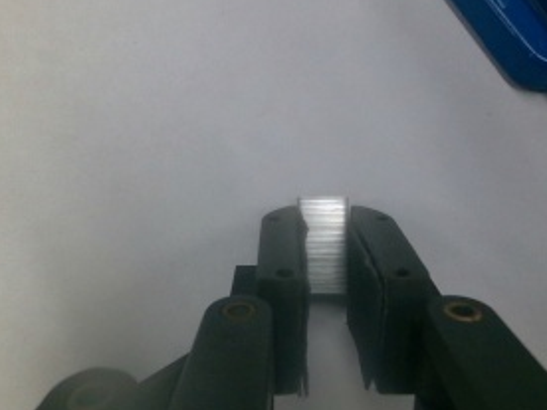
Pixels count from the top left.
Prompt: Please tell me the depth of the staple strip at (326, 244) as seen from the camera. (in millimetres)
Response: 91 mm.

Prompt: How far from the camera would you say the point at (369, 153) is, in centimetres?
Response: 12 cm.

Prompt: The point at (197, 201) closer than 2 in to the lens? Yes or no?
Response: No.

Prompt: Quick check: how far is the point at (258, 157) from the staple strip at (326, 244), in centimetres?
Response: 4 cm.

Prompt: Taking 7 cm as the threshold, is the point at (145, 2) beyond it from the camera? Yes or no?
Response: Yes.

